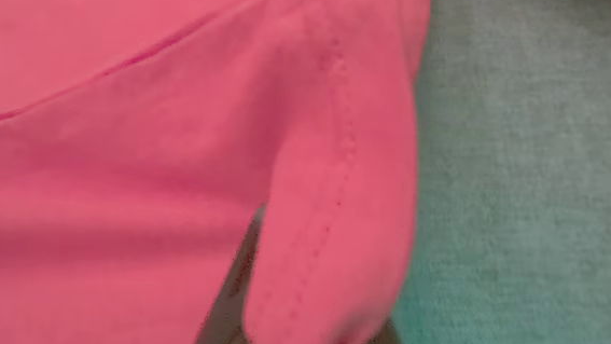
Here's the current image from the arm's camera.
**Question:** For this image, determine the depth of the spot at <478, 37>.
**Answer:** 159 millimeters

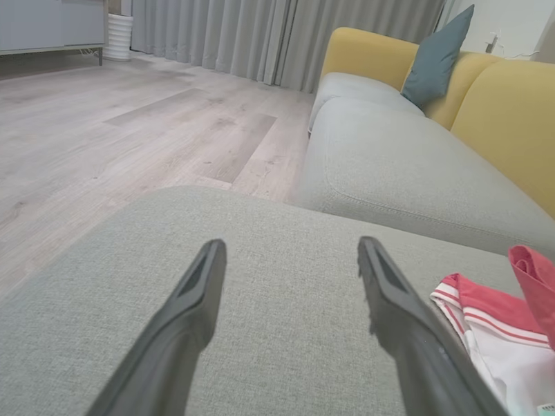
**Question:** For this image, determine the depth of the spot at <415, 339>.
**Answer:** 69 millimeters

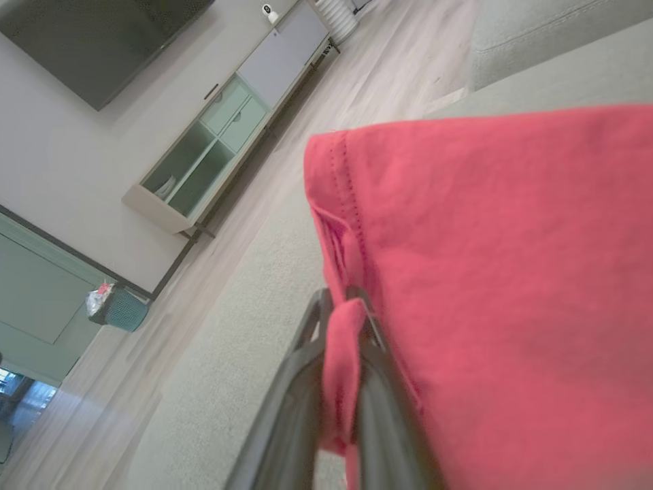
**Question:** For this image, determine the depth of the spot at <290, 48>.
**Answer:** 2532 millimeters

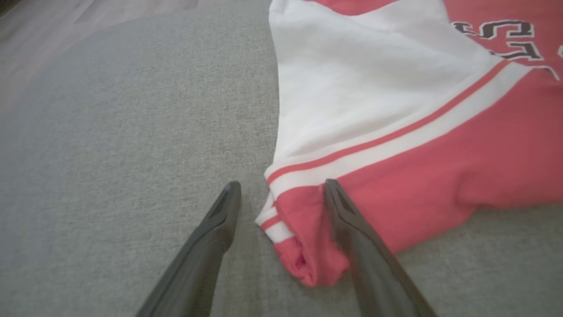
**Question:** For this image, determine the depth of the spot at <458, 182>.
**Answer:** 89 millimeters

